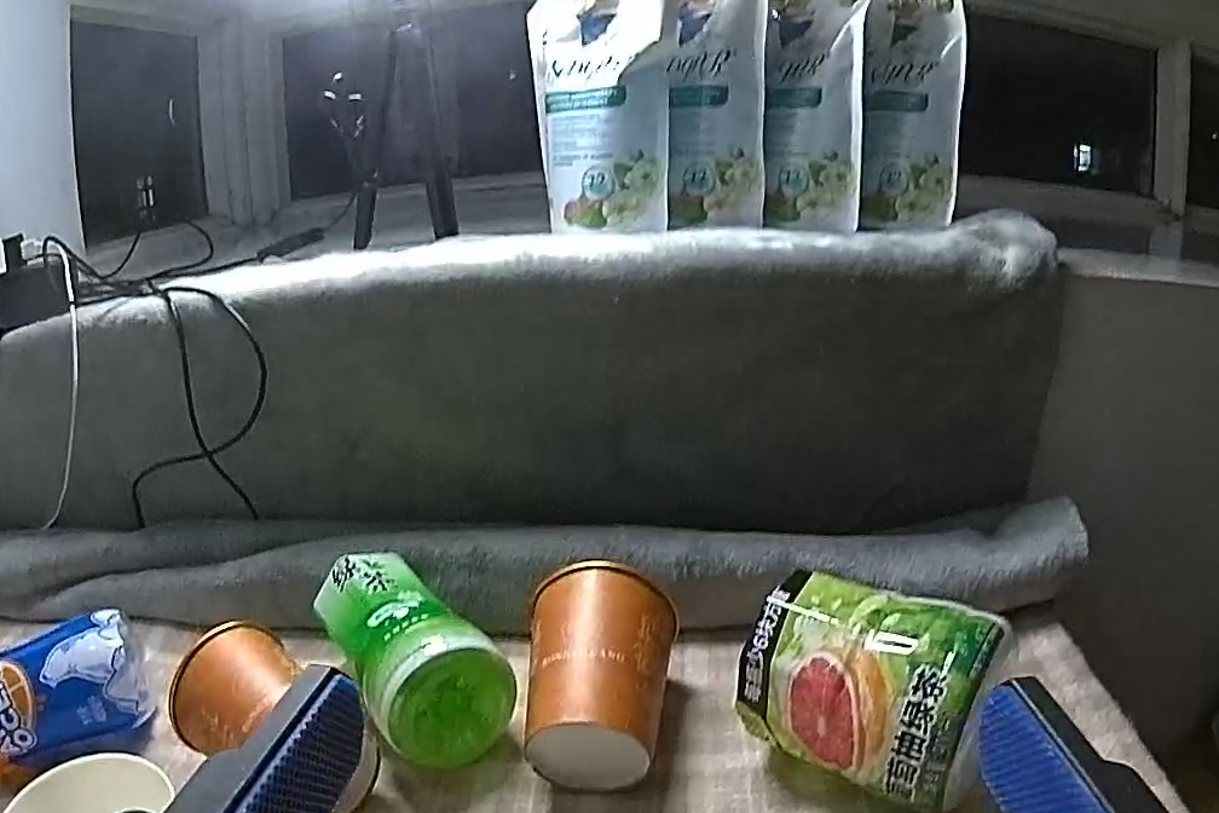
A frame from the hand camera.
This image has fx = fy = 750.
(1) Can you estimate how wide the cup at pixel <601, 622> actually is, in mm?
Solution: About 57 mm.
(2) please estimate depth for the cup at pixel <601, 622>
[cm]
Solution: About 30.8 cm.
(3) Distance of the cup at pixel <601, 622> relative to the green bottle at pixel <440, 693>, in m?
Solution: About 0.075 m.
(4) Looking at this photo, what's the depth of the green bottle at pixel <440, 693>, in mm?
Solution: About 291 mm.
